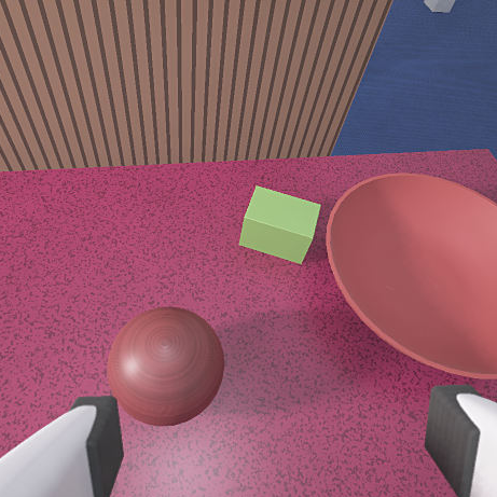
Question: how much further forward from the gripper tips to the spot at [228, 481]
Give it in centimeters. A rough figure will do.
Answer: 10

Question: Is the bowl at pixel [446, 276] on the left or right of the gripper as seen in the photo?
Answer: right

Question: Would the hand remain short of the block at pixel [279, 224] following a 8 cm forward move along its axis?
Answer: yes

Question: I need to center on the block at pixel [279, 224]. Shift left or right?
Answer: right

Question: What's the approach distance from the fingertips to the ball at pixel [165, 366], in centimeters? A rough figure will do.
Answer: 9

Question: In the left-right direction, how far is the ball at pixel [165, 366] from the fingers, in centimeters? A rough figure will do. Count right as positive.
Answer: -4

